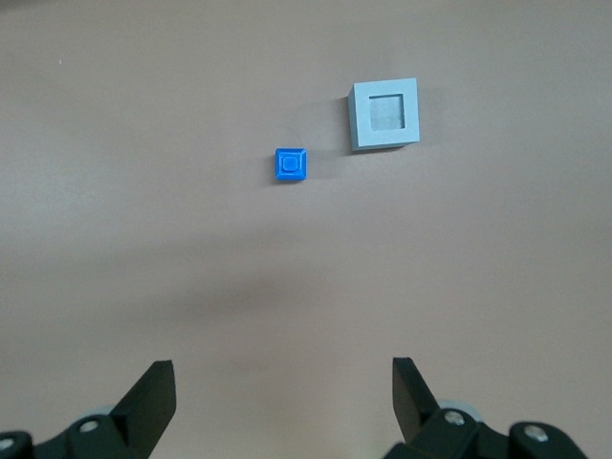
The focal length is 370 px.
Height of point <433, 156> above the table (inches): 0.0
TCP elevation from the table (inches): 18.9
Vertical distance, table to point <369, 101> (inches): 3.0
